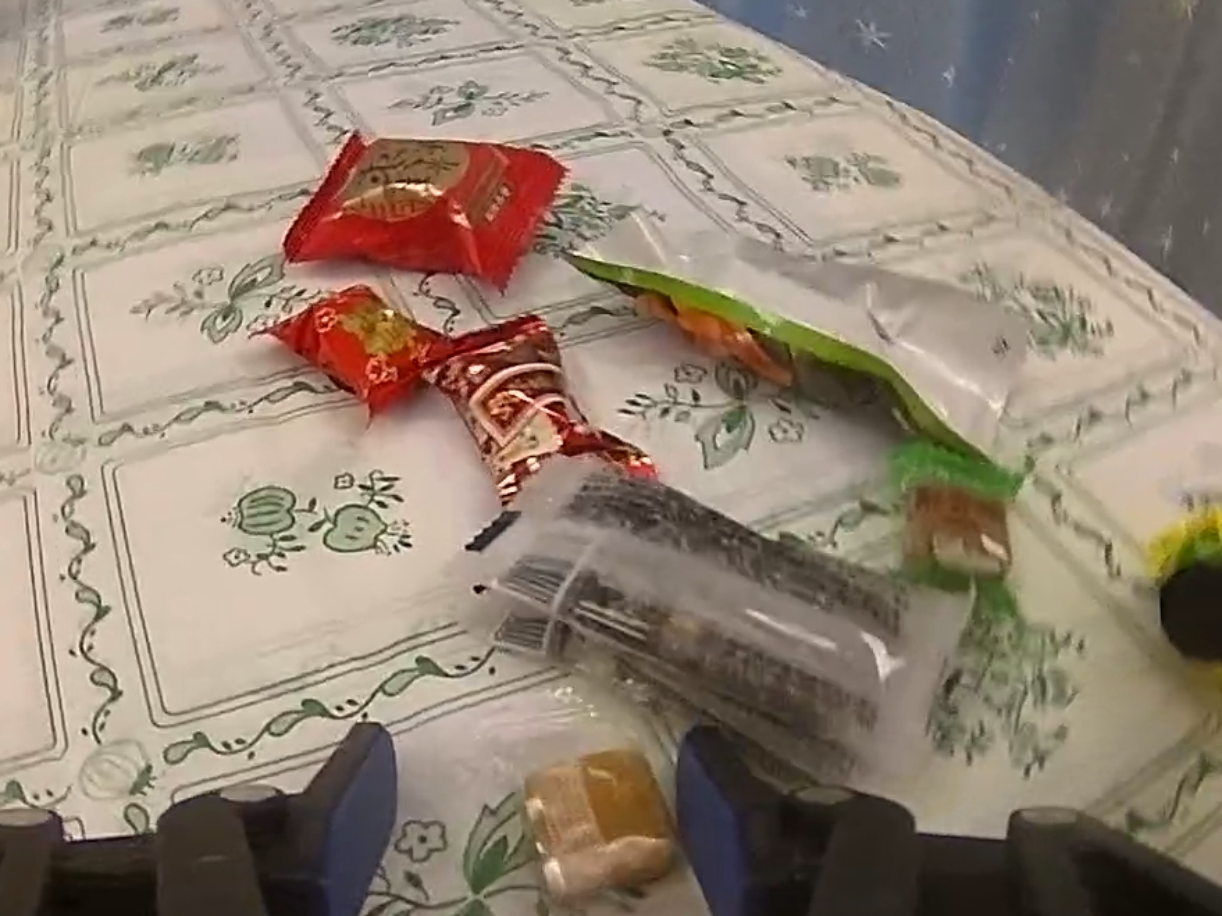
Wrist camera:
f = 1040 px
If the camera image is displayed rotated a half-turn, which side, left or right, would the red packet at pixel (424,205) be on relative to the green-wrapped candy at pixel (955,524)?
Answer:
right
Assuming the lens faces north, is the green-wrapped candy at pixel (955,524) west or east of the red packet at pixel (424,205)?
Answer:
east
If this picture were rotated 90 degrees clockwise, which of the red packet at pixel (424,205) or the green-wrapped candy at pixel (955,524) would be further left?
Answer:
the green-wrapped candy
